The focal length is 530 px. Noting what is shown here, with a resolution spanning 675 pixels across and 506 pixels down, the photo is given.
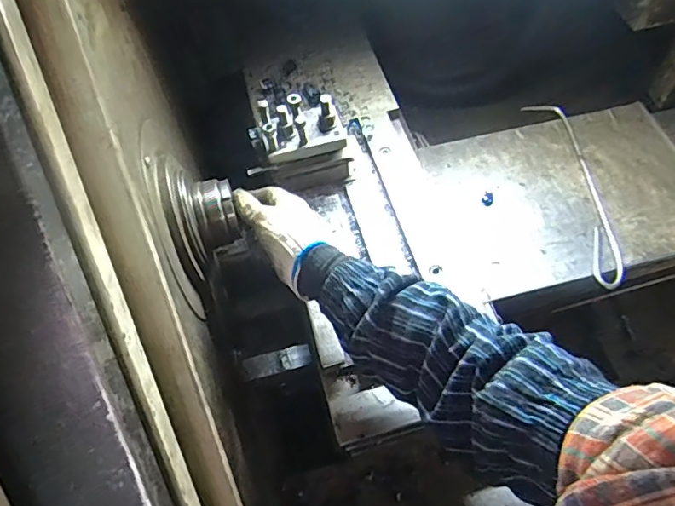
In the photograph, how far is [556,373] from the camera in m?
0.335

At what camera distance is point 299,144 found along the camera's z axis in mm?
645

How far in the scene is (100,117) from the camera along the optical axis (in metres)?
0.323

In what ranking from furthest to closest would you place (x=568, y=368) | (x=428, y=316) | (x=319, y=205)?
(x=319, y=205), (x=428, y=316), (x=568, y=368)

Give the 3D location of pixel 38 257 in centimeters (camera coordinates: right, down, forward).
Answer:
(-13.3, 0.2, 24.2)

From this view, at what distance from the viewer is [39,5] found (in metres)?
0.307

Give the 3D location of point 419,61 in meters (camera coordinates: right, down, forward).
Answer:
(0.191, -0.440, 1.234)

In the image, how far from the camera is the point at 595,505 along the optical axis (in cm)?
22.9

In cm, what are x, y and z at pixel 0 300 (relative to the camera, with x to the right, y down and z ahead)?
(-15.0, 2.1, 24.1)

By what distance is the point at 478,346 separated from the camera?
15.50 inches

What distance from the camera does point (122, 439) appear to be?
0.878 feet

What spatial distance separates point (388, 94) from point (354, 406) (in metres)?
0.470

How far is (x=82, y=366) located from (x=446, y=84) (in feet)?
3.747

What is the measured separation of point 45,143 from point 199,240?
0.321 metres

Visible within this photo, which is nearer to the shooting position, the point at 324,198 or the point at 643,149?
the point at 324,198

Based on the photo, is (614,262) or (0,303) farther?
(614,262)

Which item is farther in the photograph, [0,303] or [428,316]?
[428,316]

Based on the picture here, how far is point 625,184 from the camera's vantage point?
2.656 feet

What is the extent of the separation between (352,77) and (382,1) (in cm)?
45.9

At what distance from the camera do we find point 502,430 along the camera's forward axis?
0.337 meters

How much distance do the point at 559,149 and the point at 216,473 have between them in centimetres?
72.3

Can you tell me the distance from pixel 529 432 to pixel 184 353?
0.762ft

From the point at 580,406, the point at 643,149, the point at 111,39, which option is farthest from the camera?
the point at 643,149
